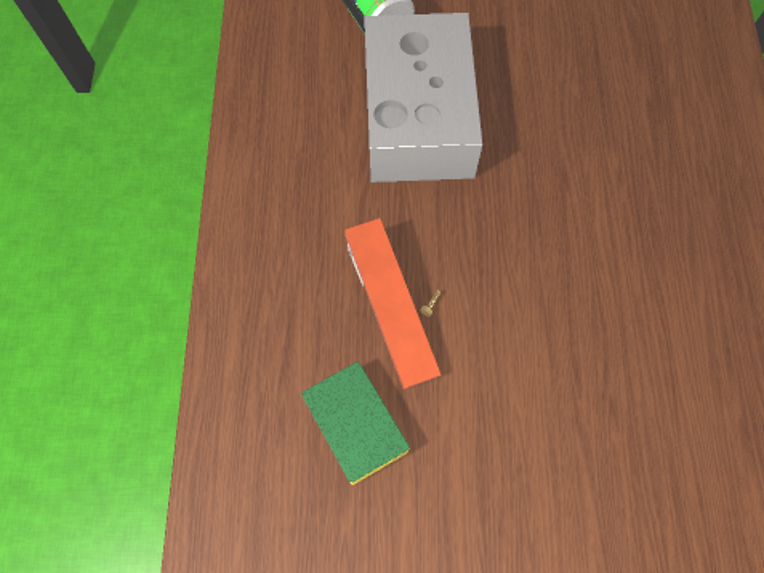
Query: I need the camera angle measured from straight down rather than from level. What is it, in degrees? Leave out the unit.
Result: 24
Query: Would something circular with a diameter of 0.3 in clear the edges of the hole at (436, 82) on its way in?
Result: yes
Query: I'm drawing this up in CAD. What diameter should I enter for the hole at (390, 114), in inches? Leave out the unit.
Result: 1.6
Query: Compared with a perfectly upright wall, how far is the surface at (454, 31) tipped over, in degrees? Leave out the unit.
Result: 90
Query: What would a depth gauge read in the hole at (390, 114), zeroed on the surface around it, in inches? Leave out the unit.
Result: 0.4
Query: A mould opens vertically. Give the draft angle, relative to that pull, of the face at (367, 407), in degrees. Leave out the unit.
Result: 90
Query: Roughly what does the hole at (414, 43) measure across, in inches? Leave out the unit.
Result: 1.4
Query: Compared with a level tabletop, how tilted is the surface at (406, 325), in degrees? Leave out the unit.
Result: 9
